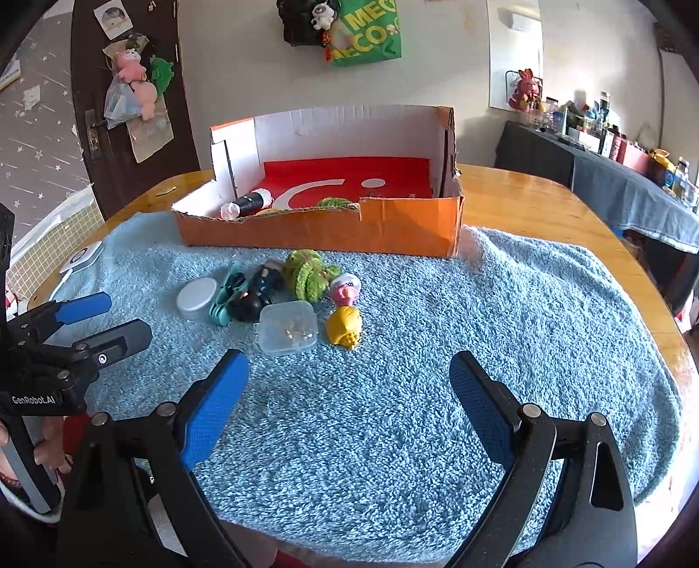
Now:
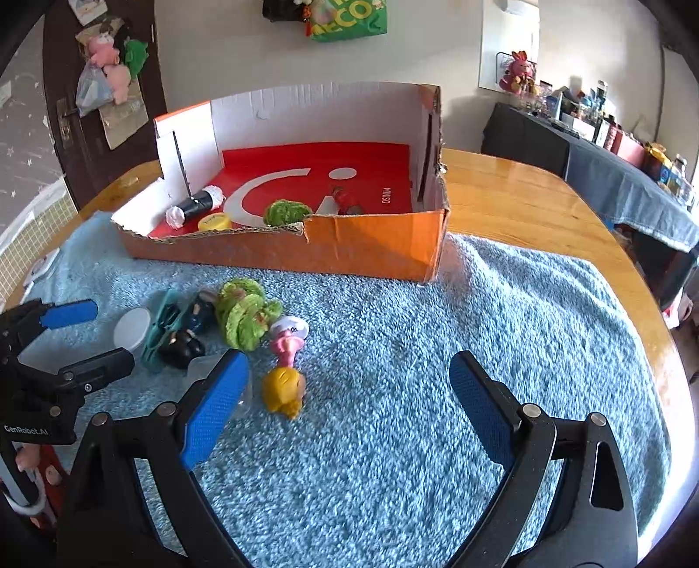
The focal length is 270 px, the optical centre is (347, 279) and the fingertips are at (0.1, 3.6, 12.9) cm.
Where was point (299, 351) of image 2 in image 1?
[355, 300]
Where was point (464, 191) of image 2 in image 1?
[478, 197]
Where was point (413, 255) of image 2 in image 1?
[439, 233]
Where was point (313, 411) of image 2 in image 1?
[367, 344]
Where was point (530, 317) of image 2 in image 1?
[534, 283]
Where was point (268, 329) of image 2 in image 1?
[328, 285]
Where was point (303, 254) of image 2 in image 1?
[352, 235]
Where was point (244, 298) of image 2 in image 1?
[312, 259]
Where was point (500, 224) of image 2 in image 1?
[508, 222]
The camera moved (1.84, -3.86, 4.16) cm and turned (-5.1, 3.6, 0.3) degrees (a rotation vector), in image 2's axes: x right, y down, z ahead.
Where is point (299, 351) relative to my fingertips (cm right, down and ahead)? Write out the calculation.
In image 1: (355, 300)
Lens distortion: small
With the camera's turn undone = (355, 300) rotated by (5.1, -3.6, -0.3) degrees = (338, 276)
Disparity in y = 276 - 351 = -75 px
Pixels from centre = 276 - 279 = -3 px
Depth = (focal length · move down - pixels from centre · move ahead) / disparity = (270 · (-3.86) - (-3) · 4.16) / (-75) = (-1042.2 - (-12.48)) / (-75) = -1029.72 / (-75) = 13.7 cm
Right of the camera ≈ -2.5 cm
Down from the camera ≈ 3.8 cm
Offset = (right, down, depth) - fingertips = (-2.5, 3.8, 13.7) - (0.1, 3.6, 12.9) = (-2.6, 0.2, 0.8) cm
Between the fingers? maybe
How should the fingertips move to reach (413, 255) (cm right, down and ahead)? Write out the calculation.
In image 1: (439, 233)
Lens distortion: small
With the camera's turn undone = (439, 233) rotated by (5.1, -3.6, -0.3) degrees = (422, 209)
Disparity in y = 209 - 255 = -46 px
Pixels from centre = 209 - 279 = -70 px
Depth = (focal length · move down - pixels from centre · move ahead) / disparity = (270 · (-3.86) - (-70) · 4.16) / (-46) = (-1042.2 - (-291.2)) / (-46) = -751 / (-46) = 16.3 cm
Right of the camera = (x - centre x) · depth / focal length = (413 - 347) · 16.3 / 270 = 4.0 cm
Down from the camera = (y - centre y) · depth / focal length = (255 - 279) · 16.3 / 270 = -1.4 cm
Offset = (right, down, depth) - fingertips = (4.0, -1.4, 16.3) - (0.1, 3.6, 12.9) = (3.9, -5.0, 3.4) cm
Between the fingers? no
